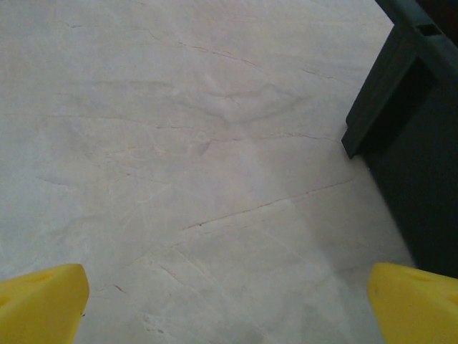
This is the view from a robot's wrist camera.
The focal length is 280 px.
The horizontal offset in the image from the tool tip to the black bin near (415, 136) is eight centimetres right.
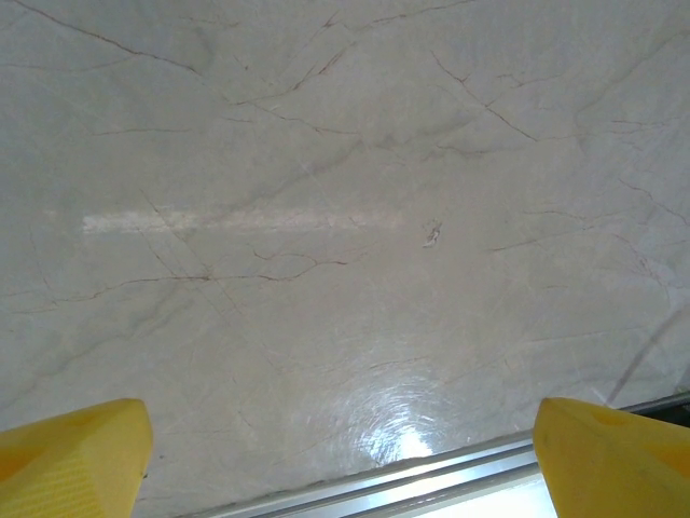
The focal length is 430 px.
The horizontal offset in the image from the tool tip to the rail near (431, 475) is six centimetres right.
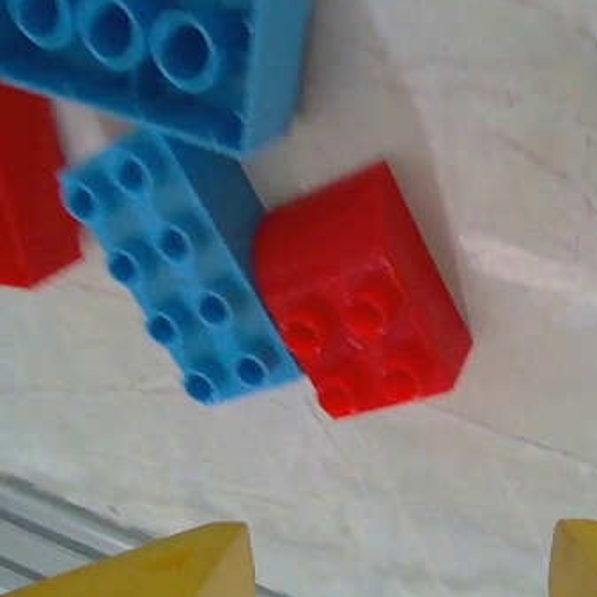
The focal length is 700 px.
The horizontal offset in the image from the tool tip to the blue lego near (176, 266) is five centimetres left.
